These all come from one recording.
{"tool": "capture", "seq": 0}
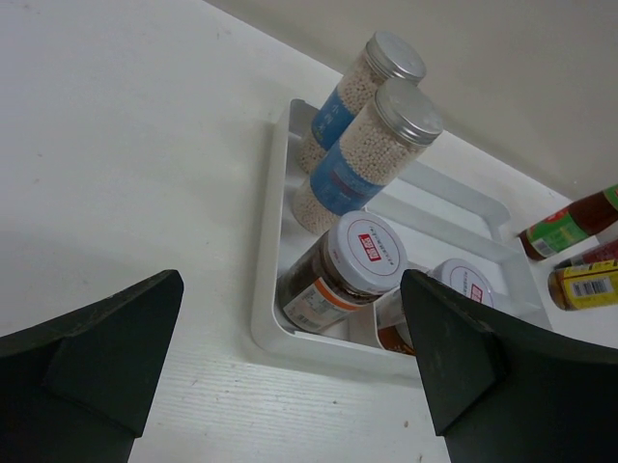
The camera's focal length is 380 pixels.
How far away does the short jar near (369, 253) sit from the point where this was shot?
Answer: roughly 254 millimetres
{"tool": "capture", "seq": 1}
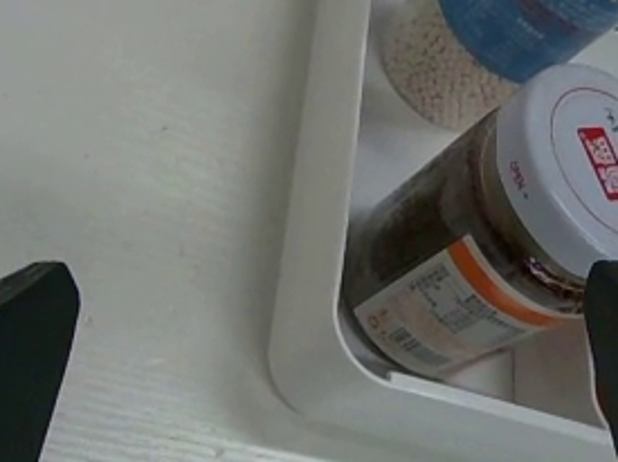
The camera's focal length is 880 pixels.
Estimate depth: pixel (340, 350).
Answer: roughly 226 millimetres
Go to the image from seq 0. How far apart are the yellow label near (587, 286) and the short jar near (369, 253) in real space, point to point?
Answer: roughly 395 millimetres
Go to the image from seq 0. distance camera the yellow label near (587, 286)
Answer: roughly 478 millimetres
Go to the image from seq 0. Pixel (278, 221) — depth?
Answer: roughly 308 millimetres
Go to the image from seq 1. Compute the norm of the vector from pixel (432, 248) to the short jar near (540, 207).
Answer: roughly 39 millimetres
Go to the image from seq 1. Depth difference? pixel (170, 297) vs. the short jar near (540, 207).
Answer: roughly 49 millimetres
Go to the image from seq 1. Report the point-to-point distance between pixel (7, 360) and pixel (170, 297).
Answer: roughly 128 millimetres
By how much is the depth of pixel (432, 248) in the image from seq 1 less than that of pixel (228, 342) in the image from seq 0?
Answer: 40 millimetres
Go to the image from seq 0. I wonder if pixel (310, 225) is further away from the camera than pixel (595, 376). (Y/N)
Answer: Y
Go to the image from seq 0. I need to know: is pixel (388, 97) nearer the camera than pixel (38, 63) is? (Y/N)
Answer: Y
